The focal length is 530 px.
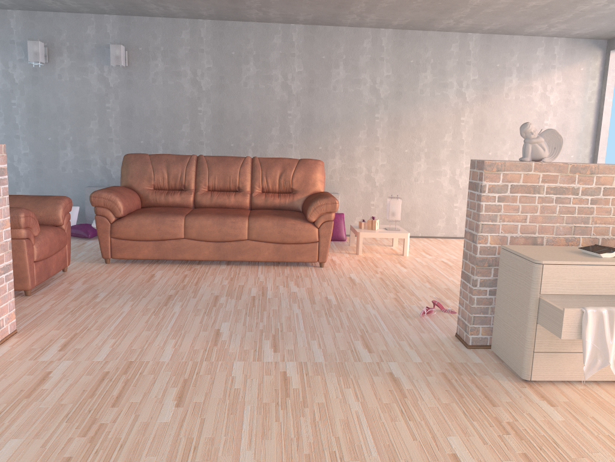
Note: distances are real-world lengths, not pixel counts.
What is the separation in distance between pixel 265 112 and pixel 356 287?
115 inches

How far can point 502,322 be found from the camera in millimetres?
2826

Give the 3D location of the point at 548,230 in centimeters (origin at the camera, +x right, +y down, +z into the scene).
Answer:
(133, 0, 294)

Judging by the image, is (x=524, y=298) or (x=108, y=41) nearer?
(x=524, y=298)

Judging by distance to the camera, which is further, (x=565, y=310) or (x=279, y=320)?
(x=279, y=320)

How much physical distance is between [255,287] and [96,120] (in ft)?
11.0

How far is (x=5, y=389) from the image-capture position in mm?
2352

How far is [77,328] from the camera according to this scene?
313cm

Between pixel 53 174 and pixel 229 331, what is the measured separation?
165 inches

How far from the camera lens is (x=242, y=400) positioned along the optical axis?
7.62 feet

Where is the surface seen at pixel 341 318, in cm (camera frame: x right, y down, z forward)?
(22, 57, 347)

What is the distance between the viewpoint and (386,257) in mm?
5411

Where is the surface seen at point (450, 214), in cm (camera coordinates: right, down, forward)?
(179, -21, 665)

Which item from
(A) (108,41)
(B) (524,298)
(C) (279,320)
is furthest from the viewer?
(A) (108,41)

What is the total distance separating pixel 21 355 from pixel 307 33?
4761 millimetres

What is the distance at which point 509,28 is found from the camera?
601 cm

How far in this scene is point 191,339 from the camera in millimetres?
3014

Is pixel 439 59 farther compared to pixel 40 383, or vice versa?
pixel 439 59

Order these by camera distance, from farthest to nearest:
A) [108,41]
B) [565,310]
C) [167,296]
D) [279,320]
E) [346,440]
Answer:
[108,41] > [167,296] > [279,320] > [565,310] > [346,440]

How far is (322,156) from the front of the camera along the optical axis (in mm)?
6428

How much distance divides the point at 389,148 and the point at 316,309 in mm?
3348

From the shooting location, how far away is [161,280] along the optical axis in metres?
4.24

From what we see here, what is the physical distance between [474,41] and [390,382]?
5.06m
